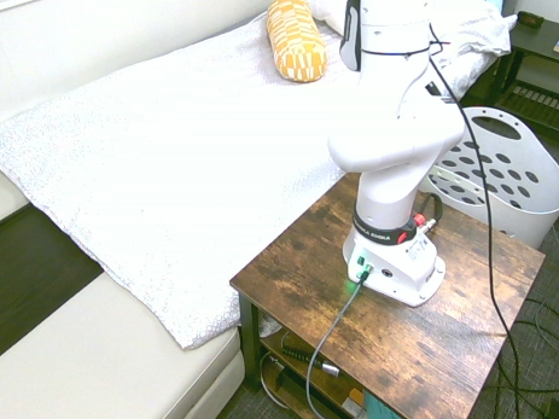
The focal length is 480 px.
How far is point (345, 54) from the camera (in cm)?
114.6
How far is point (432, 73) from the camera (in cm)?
127.2
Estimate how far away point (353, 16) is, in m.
1.03
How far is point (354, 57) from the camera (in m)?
1.13
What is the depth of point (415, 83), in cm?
126.0
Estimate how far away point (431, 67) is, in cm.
127.4
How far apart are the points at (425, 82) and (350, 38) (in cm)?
29.1
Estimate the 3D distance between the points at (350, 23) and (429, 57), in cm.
32.1
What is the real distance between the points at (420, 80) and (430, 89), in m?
0.04
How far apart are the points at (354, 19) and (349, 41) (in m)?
0.08
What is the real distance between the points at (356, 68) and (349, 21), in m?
0.14
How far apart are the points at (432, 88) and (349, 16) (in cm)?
36.7
